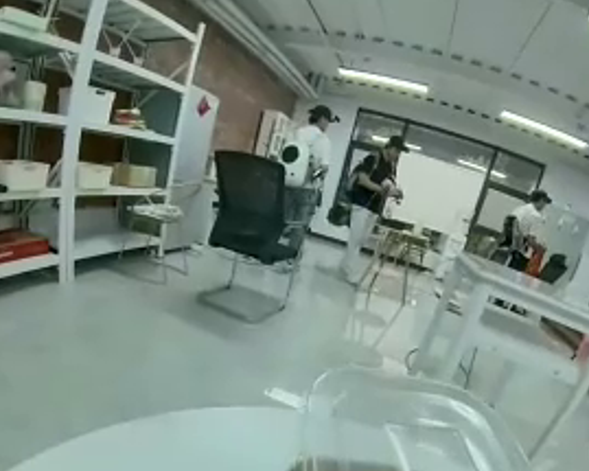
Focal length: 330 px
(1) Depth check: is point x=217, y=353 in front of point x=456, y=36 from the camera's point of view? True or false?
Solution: true
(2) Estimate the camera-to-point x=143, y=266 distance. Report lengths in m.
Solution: about 2.38 metres
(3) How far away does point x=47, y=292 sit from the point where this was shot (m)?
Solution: about 1.63 metres
